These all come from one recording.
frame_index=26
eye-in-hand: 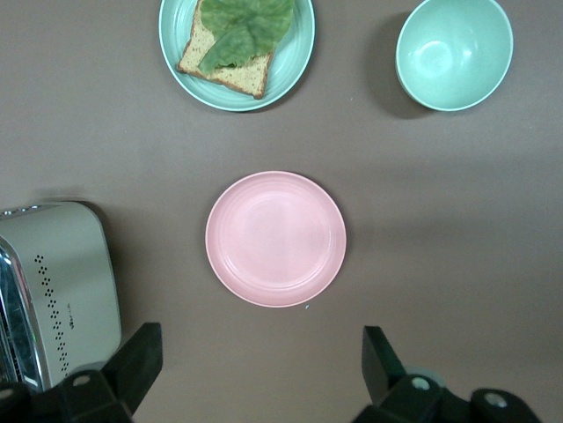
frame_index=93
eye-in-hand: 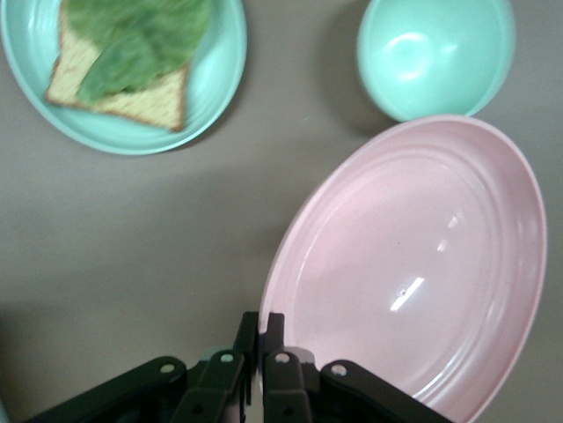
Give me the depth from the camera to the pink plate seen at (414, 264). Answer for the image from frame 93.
~19.9 cm
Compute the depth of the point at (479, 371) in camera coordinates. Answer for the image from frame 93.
~21.7 cm
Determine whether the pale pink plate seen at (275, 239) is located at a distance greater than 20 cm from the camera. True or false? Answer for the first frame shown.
True
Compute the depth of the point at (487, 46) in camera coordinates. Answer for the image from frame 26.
~41.6 cm
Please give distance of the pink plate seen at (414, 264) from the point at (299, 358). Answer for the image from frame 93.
~10.4 cm
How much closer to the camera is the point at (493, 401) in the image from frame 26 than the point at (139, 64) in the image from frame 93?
18.8 cm
